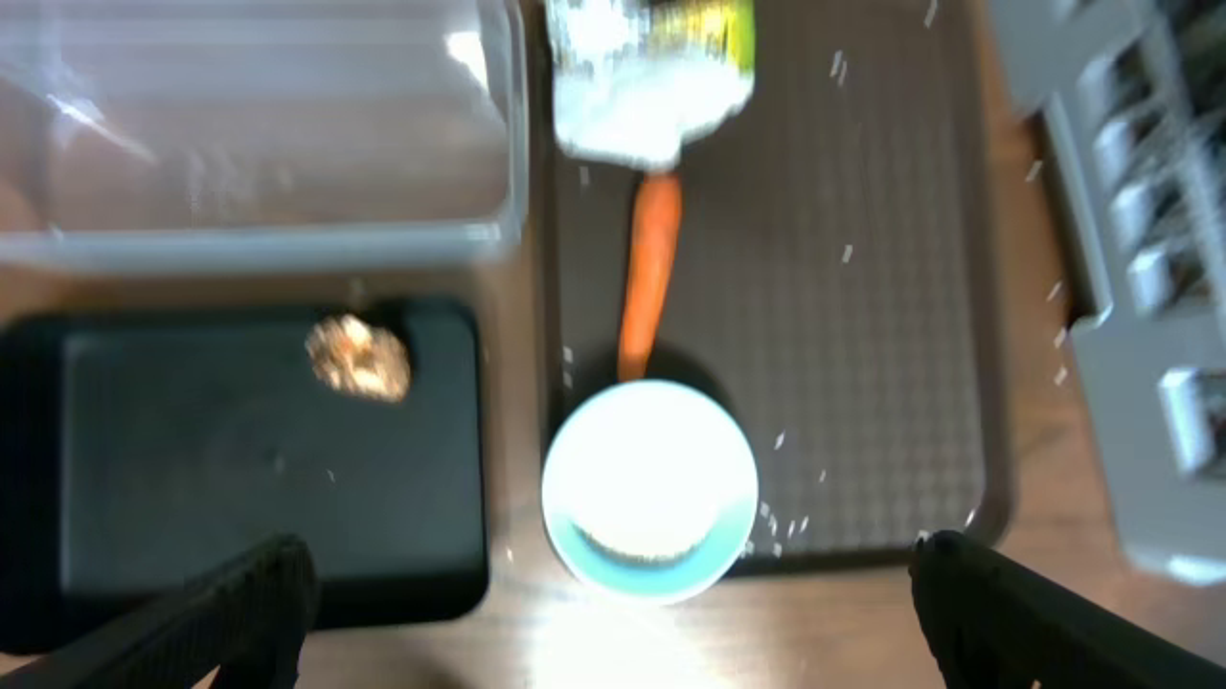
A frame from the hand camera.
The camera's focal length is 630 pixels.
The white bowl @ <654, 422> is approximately twelve centimetres in width.
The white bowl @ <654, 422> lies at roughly thirty-six centimetres from the camera.
